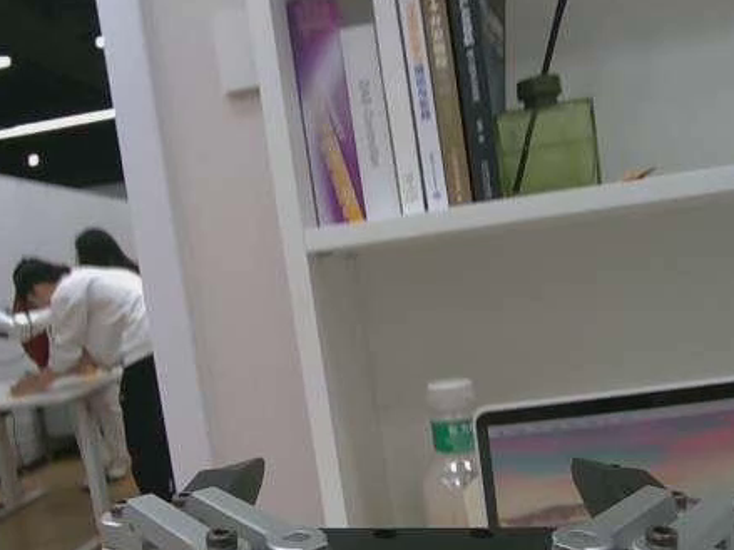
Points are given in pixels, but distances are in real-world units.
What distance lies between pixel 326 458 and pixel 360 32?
35.8cm

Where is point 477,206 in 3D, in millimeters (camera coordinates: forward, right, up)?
(507, 85, 52)

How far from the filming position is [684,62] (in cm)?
70.8

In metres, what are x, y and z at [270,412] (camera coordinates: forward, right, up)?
(0.786, -0.117, -0.166)

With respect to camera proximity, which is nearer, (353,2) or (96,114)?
(353,2)

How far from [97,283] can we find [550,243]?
7.754ft

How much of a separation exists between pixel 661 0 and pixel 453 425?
0.51 meters

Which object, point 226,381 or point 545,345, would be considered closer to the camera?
point 545,345

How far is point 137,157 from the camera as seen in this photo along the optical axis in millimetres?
796

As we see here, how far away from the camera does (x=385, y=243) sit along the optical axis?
528 millimetres

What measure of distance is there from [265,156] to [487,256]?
0.932ft

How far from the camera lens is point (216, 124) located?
31.14 inches

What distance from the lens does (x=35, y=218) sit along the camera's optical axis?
519.2 centimetres

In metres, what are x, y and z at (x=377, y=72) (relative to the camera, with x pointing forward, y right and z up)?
(0.571, 0.009, 0.171)

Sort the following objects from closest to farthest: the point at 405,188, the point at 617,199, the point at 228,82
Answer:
the point at 617,199
the point at 405,188
the point at 228,82

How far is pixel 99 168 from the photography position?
559.8 centimetres

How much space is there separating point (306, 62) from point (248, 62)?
0.23 meters

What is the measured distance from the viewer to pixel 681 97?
70.9 cm

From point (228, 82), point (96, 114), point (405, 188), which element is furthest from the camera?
point (96, 114)

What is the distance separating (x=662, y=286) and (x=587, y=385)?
5.37 inches

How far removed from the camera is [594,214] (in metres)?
0.57

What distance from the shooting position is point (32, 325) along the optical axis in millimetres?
2833

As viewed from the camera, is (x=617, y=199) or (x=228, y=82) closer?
(x=617, y=199)
